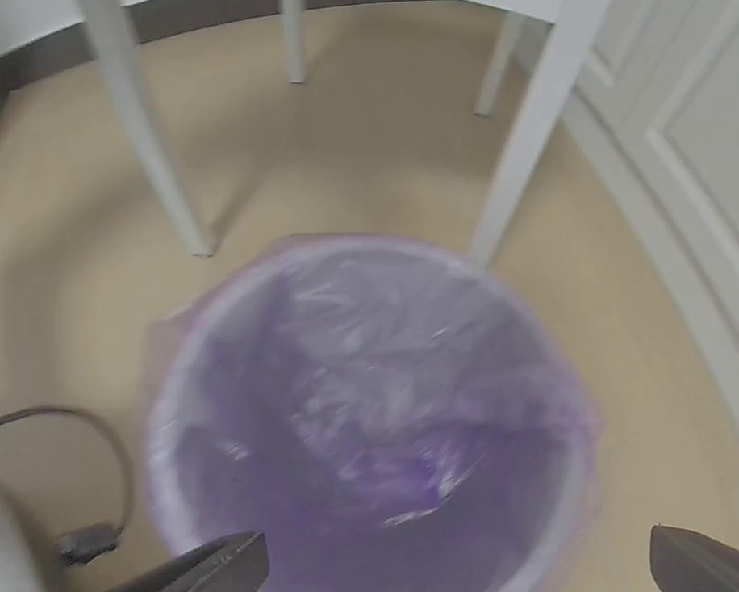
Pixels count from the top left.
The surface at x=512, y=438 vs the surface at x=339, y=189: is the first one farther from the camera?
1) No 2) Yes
1)
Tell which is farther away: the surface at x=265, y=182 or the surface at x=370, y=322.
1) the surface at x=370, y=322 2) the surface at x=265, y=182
2)
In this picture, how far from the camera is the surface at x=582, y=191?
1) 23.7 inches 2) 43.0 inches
1)
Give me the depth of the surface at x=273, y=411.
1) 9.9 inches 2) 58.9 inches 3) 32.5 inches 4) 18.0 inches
1)
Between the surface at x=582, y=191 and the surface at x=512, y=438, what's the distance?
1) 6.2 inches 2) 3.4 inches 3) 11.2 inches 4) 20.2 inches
4)
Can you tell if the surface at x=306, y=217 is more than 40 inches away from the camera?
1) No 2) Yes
1)
